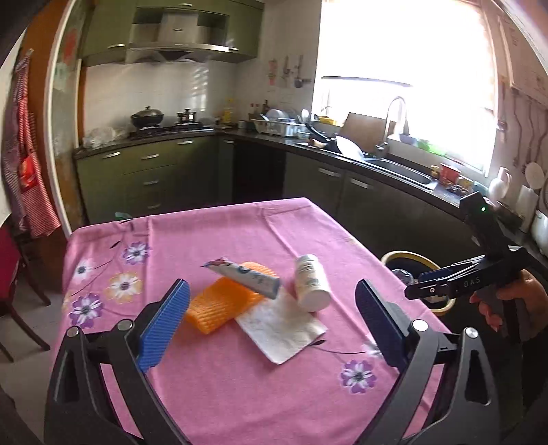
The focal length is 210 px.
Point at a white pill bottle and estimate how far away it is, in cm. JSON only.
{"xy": [312, 288], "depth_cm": 26.4}
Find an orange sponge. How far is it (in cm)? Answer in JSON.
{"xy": [221, 302], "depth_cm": 25.5}
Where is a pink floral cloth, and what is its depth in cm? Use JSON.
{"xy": [225, 394], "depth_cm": 16.6}
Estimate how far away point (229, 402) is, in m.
0.16
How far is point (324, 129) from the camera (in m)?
1.50
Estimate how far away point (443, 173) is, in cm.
86.7
